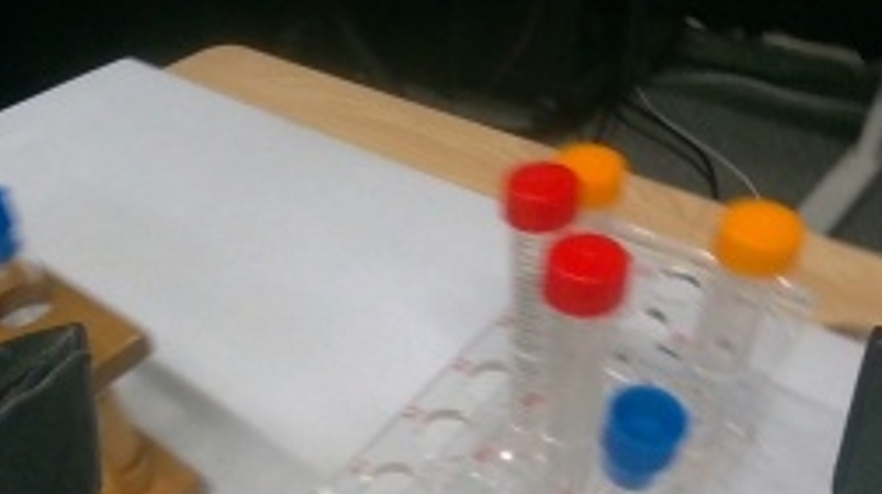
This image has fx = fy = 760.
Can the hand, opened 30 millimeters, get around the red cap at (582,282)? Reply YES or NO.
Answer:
YES.
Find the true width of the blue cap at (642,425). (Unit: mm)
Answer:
15 millimeters.
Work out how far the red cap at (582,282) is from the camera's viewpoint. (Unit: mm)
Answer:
173 millimeters.
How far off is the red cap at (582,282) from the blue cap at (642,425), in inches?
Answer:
1.4 inches.
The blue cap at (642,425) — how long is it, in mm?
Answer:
22 millimeters.
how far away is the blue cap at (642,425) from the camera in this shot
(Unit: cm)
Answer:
15.4 centimeters.
